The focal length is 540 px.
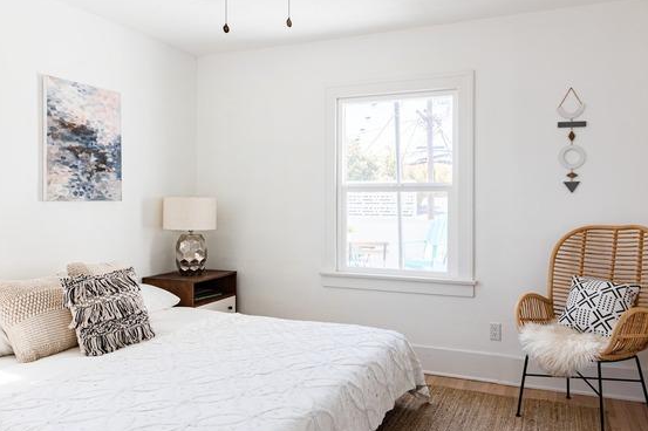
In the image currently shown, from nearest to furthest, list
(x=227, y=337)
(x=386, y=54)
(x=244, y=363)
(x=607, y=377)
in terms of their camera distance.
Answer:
(x=244, y=363) → (x=227, y=337) → (x=607, y=377) → (x=386, y=54)

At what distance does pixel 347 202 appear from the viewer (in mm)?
4259

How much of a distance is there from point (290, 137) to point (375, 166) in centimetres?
76

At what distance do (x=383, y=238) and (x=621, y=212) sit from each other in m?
1.62

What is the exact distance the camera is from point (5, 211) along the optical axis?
3076mm

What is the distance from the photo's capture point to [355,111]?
167 inches

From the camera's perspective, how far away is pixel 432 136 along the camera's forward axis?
13.1ft

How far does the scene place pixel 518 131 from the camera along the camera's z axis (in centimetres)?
368

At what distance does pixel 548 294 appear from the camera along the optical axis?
11.4 feet

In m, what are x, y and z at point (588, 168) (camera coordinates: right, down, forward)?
(1.73, -0.31, 3.52)

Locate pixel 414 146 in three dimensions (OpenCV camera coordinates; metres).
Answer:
(0.68, -0.52, 4.05)

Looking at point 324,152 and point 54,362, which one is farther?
point 324,152

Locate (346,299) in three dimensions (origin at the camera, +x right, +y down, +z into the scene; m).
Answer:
(0.17, 0.66, 4.23)

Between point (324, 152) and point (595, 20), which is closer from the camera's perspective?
point (595, 20)

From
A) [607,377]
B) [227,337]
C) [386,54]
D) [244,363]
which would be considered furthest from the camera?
[386,54]

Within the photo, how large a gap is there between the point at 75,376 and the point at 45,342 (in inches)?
16.6

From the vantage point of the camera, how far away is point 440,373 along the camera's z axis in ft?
12.9

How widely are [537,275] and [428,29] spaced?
191 centimetres

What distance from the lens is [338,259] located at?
14.0ft

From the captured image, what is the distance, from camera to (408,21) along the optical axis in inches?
150

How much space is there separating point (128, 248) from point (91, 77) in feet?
4.09

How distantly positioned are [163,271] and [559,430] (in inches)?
120
